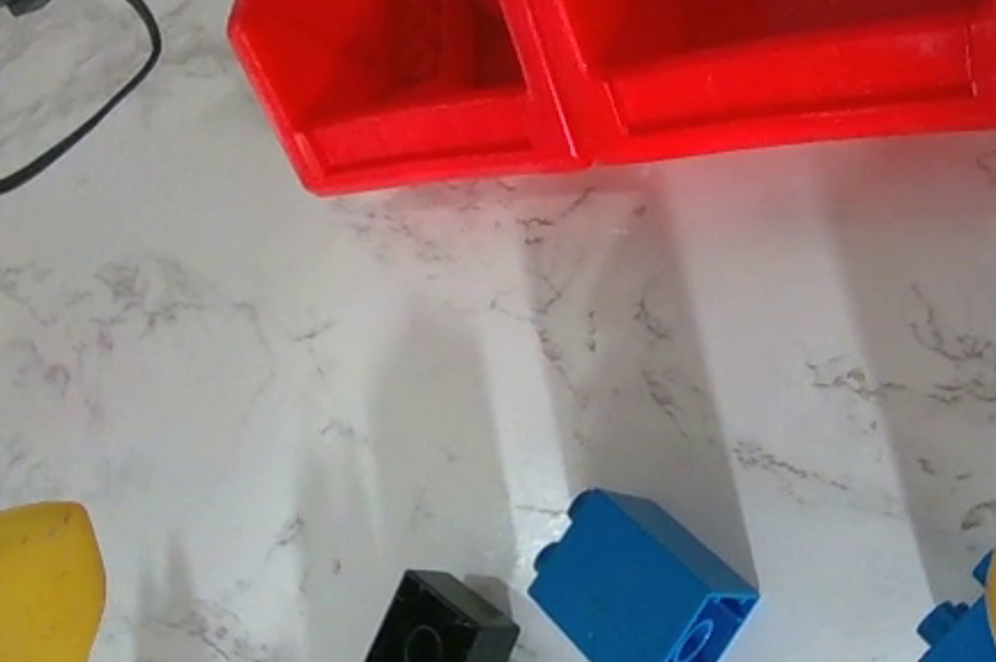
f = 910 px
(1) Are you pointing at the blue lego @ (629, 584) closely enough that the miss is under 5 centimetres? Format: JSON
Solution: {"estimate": false}
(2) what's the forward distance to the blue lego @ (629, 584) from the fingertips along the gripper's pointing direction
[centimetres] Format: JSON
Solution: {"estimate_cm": 8.5}
